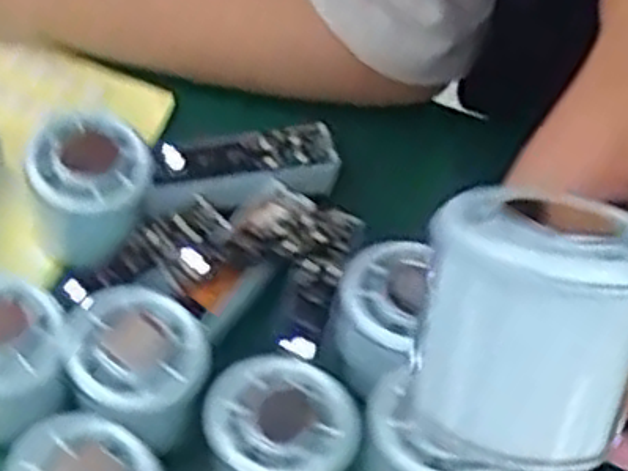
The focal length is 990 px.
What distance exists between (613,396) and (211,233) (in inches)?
10.40

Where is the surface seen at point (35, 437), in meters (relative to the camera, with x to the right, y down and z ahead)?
(-0.113, 0.081, 0.387)

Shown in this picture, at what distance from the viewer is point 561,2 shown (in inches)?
21.79

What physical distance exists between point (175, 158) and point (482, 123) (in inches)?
7.33

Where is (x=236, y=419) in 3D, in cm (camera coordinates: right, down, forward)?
(-3.2, 7.6, 40.1)

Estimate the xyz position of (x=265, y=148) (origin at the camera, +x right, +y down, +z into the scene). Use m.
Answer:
(-0.025, -0.043, 0.506)

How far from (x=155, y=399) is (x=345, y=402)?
80 mm

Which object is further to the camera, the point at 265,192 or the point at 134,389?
the point at 265,192

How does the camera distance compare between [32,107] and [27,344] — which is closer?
[27,344]

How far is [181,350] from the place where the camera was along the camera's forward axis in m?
0.415

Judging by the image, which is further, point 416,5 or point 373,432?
point 416,5

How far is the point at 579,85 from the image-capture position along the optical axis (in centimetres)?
33.1

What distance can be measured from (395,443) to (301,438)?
0.129 ft

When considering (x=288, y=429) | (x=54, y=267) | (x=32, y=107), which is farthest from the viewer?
(x=32, y=107)

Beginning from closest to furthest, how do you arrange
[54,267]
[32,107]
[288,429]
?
[288,429]
[54,267]
[32,107]

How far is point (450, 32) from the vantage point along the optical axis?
50.5 cm

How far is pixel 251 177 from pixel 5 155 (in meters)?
0.130

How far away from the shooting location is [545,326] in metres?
0.250

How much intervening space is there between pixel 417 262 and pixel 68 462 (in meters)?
0.180

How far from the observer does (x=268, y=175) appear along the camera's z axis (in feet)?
1.650

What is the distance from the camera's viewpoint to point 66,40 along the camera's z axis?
1.885ft

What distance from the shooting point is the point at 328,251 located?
47.5cm

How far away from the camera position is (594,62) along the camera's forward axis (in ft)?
1.096
